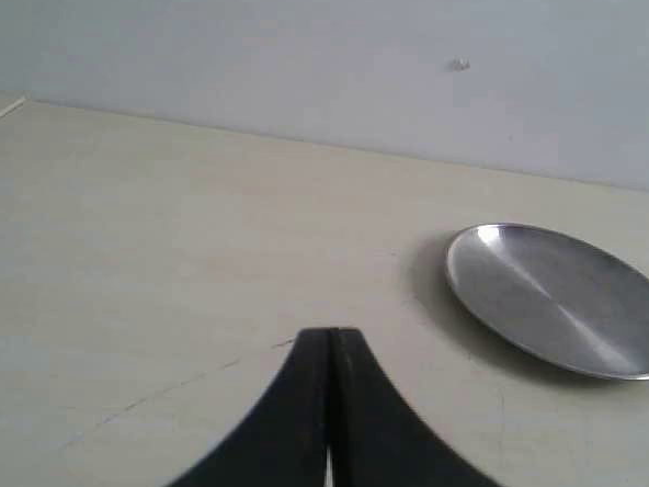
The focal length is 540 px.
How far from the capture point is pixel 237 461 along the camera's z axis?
0.069 meters

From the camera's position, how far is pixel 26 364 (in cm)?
35.1

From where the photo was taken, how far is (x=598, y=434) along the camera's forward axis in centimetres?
36.2

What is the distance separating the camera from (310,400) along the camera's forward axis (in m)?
0.086

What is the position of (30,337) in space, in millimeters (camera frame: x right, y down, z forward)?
(-198, 63, 371)

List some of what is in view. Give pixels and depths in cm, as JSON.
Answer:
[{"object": "plate", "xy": [566, 298], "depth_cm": 48.6}]

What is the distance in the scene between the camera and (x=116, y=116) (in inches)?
28.18

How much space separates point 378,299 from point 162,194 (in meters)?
0.255

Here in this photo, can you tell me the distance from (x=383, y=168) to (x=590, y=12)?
0.295 m

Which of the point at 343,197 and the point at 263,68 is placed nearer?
the point at 343,197

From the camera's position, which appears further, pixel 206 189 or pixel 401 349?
pixel 206 189

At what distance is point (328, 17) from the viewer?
0.644 metres

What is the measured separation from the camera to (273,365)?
1.232 ft

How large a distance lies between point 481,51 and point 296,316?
0.428 metres

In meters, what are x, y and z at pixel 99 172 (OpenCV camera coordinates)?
(-0.240, -0.076, 0.577)

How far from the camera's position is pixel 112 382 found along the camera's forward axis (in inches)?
13.70

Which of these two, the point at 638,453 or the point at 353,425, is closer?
the point at 353,425

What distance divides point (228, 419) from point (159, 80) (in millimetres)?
514
